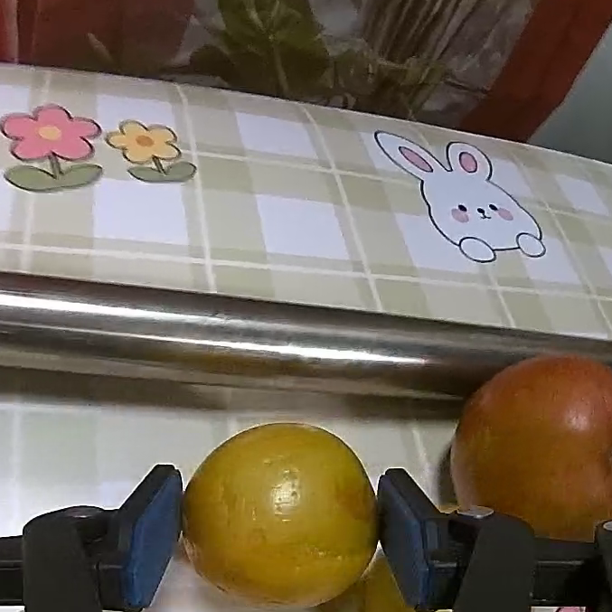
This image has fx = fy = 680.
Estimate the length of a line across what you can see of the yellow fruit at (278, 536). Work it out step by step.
Real span: about 3.9 cm
Edge pixels: (275, 605), (284, 422)
Span in pixels = sqrt((284 - 275)^2 + (605 - 422)^2) = 183 px
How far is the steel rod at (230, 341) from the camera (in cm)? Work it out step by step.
Real span: about 2.4 cm
Edge pixels: (225, 387), (235, 298)
Span in pixels = sqrt((235 - 225)^2 + (387 - 298)^2) = 90 px
Distance from the camera = focal length * real span / span in pixels = 680 * 2.4 / 90 = 18.1 cm
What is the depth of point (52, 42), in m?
0.420
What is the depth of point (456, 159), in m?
0.322
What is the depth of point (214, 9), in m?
0.435
